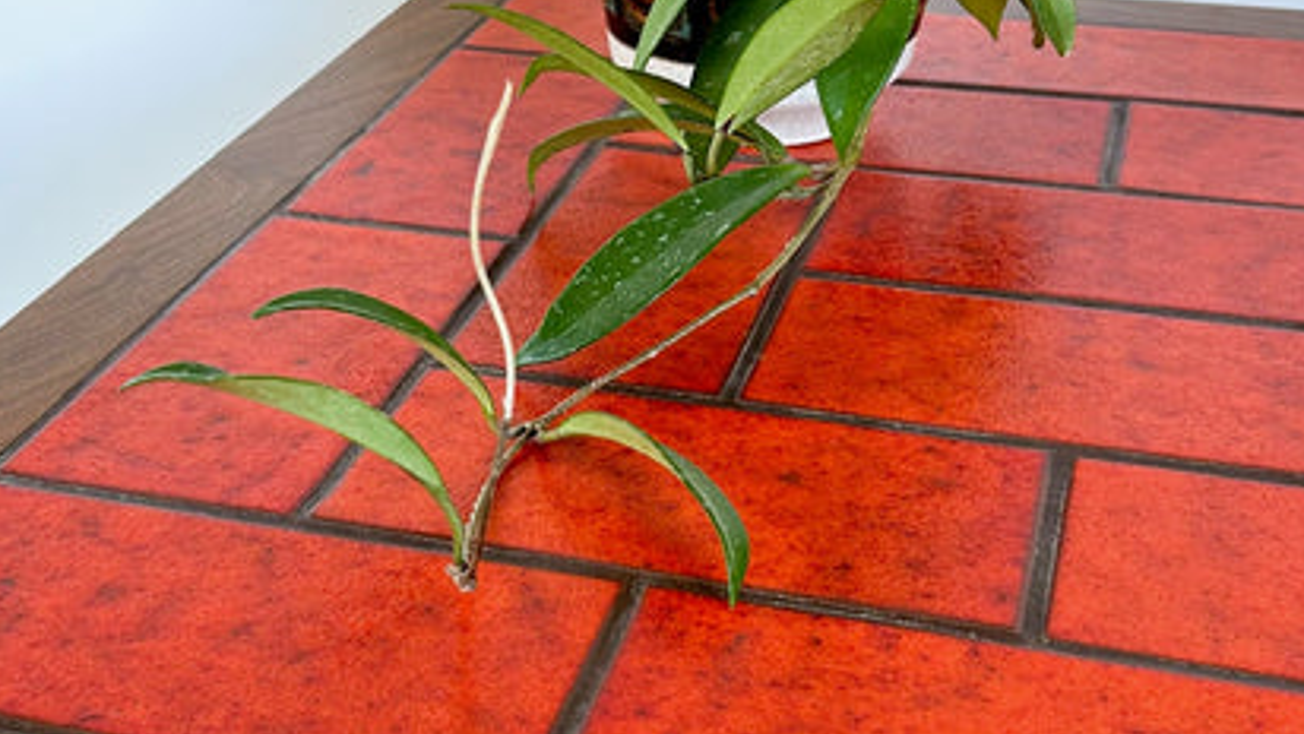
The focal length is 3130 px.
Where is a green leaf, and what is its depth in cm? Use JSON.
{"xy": [327, 419], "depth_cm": 85.8}
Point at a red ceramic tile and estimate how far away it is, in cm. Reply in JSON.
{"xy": [226, 640], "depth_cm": 85.4}
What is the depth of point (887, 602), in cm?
85.7
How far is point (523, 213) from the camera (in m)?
1.079
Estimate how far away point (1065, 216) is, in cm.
106.3
